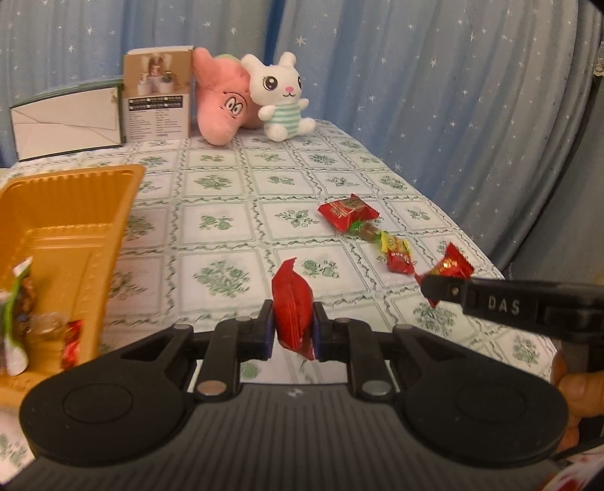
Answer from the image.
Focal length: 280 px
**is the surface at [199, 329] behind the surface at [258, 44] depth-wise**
no

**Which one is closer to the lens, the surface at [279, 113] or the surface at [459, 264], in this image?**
the surface at [459, 264]

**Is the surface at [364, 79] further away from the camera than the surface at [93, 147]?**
yes

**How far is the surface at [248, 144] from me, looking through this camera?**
20.5 inches

